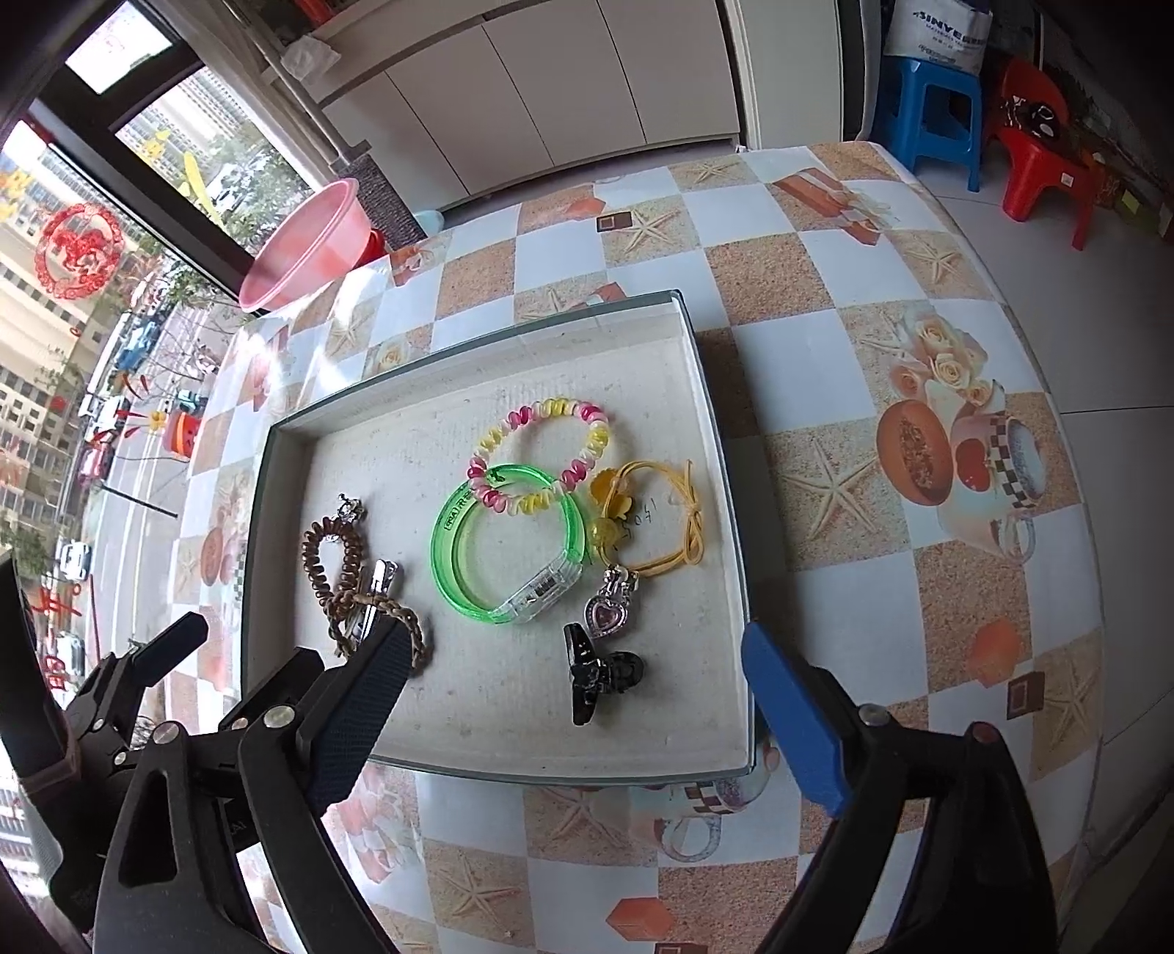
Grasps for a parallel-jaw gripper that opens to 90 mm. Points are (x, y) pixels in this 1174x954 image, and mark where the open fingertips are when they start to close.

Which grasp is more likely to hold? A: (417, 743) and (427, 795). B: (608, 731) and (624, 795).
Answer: B

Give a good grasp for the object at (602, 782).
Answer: [[542, 736], [554, 795]]

